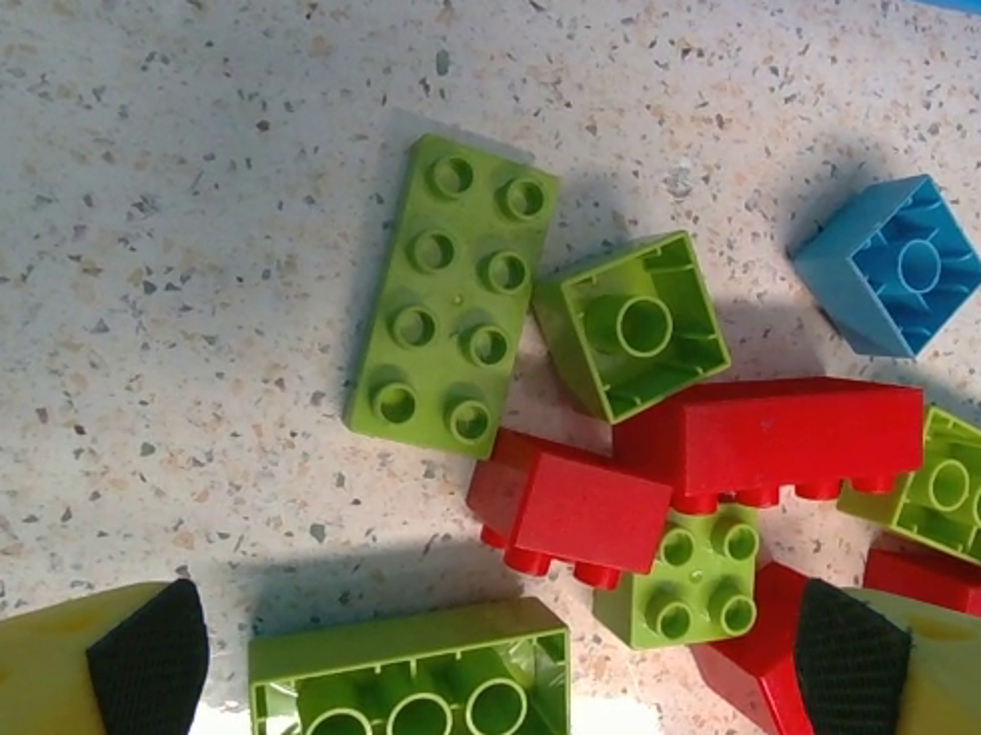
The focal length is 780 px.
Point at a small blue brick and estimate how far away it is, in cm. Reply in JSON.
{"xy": [893, 265], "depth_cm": 18.4}
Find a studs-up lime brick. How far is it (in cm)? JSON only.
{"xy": [435, 371], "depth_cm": 16.3}
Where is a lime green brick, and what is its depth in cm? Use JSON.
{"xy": [693, 599], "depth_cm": 17.3}
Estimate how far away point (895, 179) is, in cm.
21.0
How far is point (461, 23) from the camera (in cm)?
17.2
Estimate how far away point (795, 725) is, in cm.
16.9
